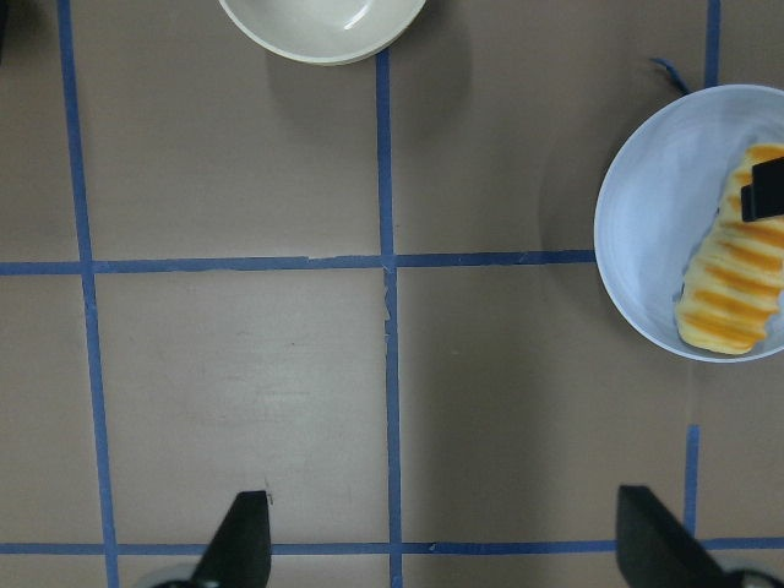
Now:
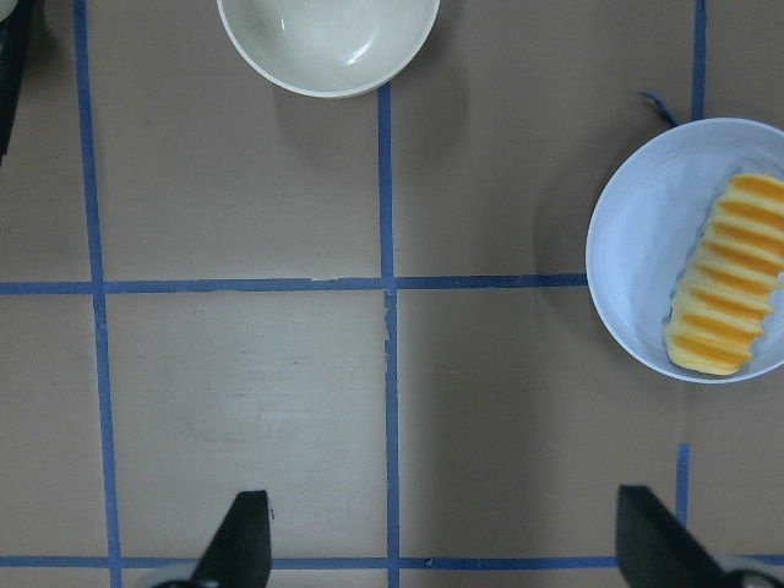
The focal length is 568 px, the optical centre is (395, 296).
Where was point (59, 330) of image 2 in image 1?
[47, 312]
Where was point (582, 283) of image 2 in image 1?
[590, 259]
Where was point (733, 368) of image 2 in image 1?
[746, 347]
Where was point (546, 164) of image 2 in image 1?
[553, 135]
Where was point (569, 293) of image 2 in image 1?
[575, 270]
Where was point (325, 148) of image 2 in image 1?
[321, 120]
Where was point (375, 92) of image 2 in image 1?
[373, 59]
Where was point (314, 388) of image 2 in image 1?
[312, 371]
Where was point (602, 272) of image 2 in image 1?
[610, 248]
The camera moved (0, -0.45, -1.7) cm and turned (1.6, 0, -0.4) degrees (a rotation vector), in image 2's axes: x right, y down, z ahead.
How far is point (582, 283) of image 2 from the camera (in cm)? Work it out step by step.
Same point in image 1: (590, 259)
Lens distortion: small
Without the rotation = (590, 259) rotated by (-1.6, 0, 0.4) degrees = (590, 276)
Disparity in x = 590 − 582 = 8 px, too small to triangulate
Estimated depth ≈ 46.0 cm
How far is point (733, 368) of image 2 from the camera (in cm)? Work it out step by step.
Same point in image 1: (746, 347)
Lens distortion: small
Without the rotation = (746, 347) rotated by (-1.6, 0, 0.4) degrees = (747, 365)
Disparity in x = 747 − 733 = 14 px
Pixels from centre = 747 − 395 = 352 px
Depth = (focal length × move right − pixels from centre × move ahead) ÷ disparity = (568 × 0 − 352 × (-1.7)) ÷ 14 = (0 − (-598.4)) ÷ 14 = 598.4 ÷ 14 = 42.7 cm
